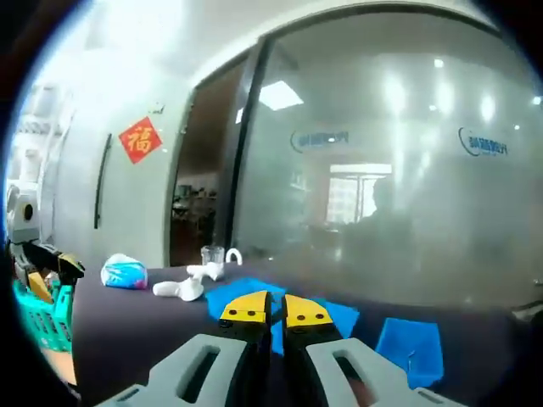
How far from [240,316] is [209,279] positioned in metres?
0.523

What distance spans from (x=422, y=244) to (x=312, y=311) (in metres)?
0.515

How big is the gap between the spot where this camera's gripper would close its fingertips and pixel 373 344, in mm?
292

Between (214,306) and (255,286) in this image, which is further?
(255,286)

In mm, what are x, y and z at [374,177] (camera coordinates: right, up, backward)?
(293, 100, -503)

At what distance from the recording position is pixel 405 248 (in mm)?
434

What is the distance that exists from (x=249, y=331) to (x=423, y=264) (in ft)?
1.838

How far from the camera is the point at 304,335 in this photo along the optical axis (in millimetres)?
61

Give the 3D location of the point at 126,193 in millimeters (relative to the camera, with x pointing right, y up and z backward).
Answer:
(-1288, 134, -1094)

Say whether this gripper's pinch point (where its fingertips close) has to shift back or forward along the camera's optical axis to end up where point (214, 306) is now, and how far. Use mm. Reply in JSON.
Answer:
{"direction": "forward", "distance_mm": 190}

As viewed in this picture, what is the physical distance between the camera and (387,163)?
47.8cm

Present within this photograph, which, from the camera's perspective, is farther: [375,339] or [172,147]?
[172,147]

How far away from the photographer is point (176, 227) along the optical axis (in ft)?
4.561

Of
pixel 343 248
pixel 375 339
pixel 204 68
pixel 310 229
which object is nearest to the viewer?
pixel 375 339

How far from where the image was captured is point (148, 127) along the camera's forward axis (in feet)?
3.743

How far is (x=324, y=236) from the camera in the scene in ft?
1.940

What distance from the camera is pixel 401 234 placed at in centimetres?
44.4

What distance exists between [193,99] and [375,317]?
6.775 feet

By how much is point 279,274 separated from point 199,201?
83.5 cm

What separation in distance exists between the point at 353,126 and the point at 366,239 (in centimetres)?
38.4

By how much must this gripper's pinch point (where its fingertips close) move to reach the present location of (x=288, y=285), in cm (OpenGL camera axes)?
(1.3, -19.7, -43.5)

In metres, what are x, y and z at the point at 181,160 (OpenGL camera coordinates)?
(-0.877, 0.436, -1.387)

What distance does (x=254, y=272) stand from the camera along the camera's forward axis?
0.653m

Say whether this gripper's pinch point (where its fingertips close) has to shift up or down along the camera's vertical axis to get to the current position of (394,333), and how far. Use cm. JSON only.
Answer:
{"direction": "down", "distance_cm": 18.4}

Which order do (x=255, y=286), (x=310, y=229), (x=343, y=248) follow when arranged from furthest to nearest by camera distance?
(x=310, y=229) → (x=343, y=248) → (x=255, y=286)

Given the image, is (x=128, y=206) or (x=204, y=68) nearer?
(x=128, y=206)

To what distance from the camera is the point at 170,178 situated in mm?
1387
